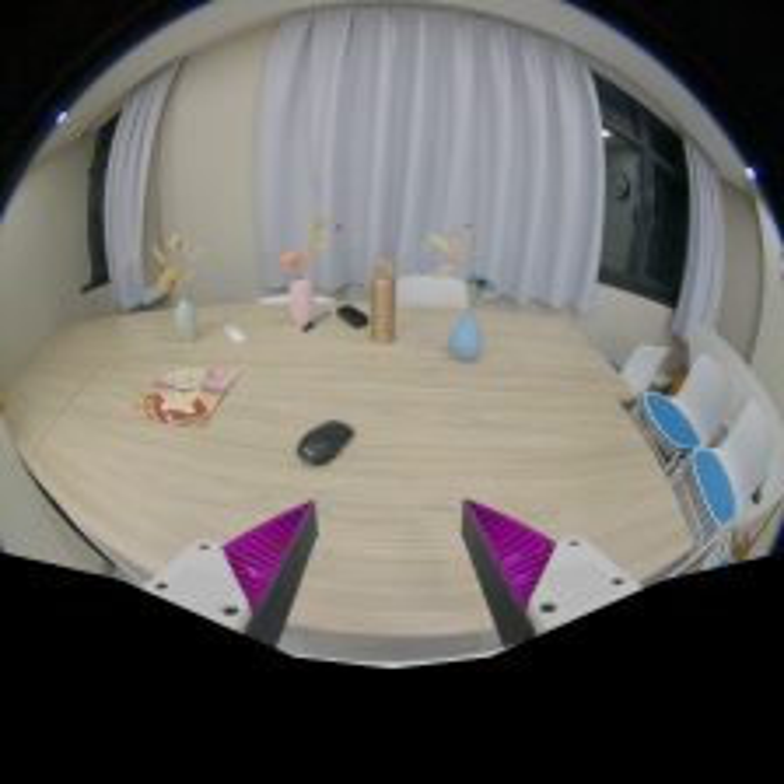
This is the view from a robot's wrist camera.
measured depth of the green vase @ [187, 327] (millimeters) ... 769
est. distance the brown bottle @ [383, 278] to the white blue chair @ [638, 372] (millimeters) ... 1351
